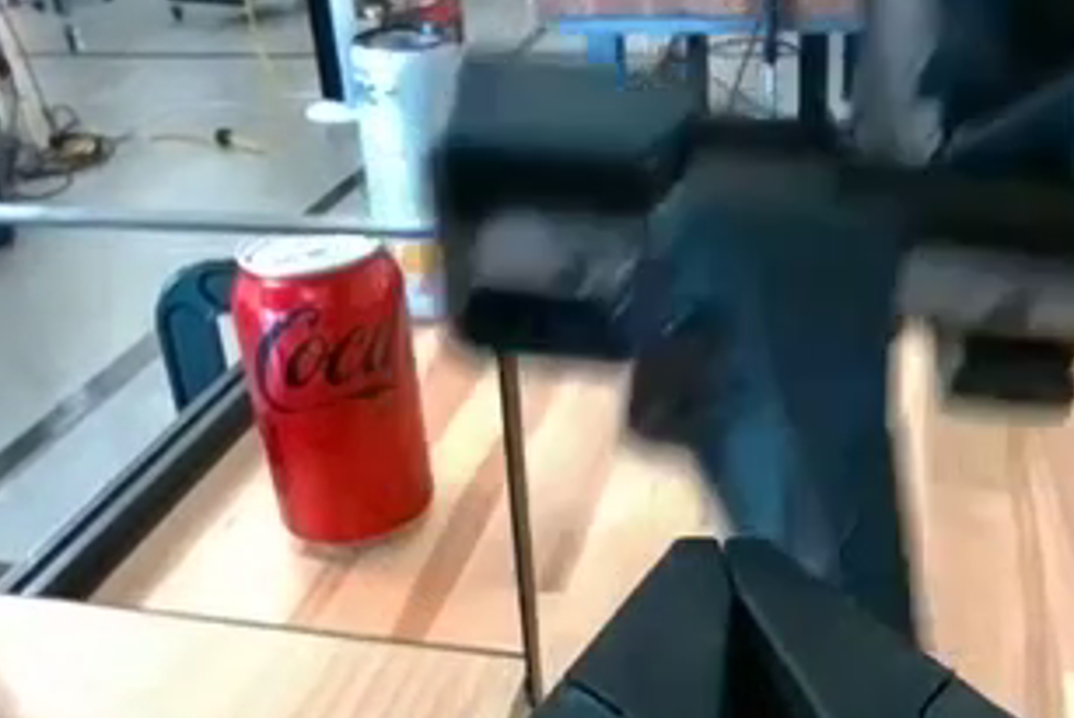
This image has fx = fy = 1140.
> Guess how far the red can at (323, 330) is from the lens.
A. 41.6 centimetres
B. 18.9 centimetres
A.
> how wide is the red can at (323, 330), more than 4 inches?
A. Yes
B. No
B.
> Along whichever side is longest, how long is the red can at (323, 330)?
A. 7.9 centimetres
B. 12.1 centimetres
B.
